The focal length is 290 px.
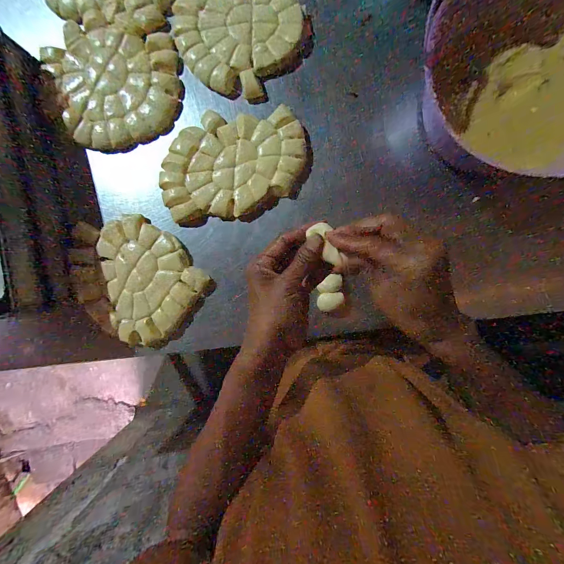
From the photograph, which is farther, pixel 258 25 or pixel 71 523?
pixel 71 523

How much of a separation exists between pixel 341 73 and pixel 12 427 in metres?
2.144

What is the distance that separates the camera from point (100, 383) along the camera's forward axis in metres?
1.485

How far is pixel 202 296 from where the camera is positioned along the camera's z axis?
50.2 cm

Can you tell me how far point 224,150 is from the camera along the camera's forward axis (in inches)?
18.94

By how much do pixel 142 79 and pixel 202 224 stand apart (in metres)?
0.260

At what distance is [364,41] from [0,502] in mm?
2389

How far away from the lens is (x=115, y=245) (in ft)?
1.620

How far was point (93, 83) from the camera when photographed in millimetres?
491

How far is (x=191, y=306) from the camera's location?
501 millimetres

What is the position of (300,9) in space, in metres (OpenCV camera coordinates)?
(0.030, -0.436, 0.464)

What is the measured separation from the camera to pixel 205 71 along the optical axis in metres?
0.478

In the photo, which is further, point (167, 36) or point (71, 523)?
point (71, 523)

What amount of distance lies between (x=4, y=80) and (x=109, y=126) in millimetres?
149

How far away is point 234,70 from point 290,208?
0.785 ft

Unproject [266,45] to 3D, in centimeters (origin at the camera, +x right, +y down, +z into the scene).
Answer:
(-2.5, -38.1, 46.8)

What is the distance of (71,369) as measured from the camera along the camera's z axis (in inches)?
63.58

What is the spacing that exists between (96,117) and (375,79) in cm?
47.0

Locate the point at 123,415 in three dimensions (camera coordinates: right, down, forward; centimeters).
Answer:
(-81.6, 68.4, 148.9)

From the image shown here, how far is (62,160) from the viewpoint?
0.514 m

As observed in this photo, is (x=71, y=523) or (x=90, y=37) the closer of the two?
(x=90, y=37)
